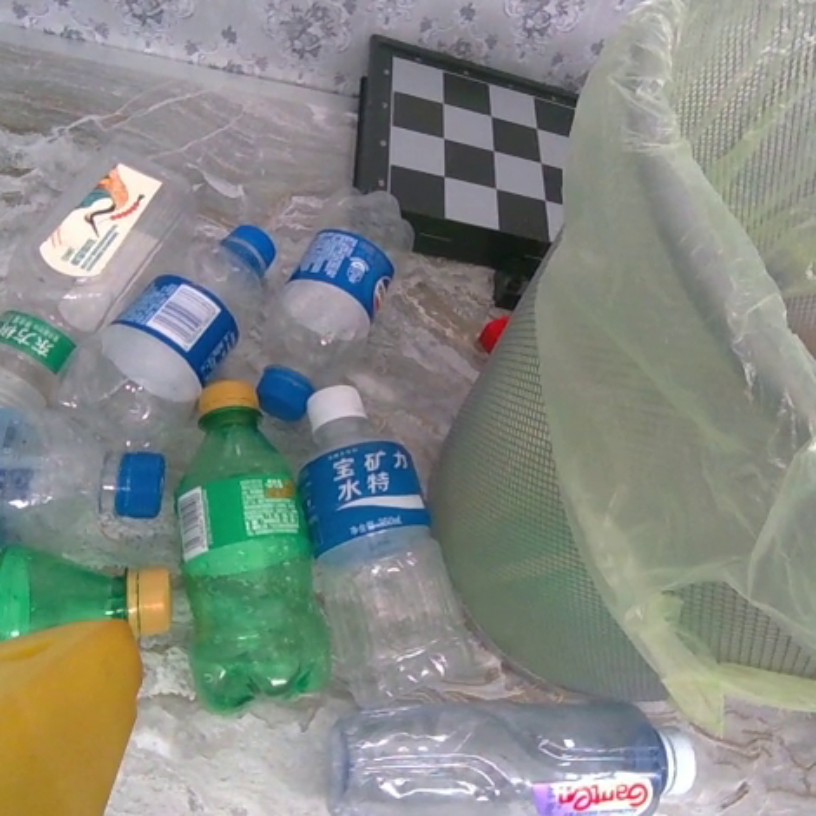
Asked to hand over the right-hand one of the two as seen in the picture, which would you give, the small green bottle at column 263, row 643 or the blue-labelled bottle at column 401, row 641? The blue-labelled bottle.
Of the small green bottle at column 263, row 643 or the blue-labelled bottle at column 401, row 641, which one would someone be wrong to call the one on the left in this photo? The blue-labelled bottle.
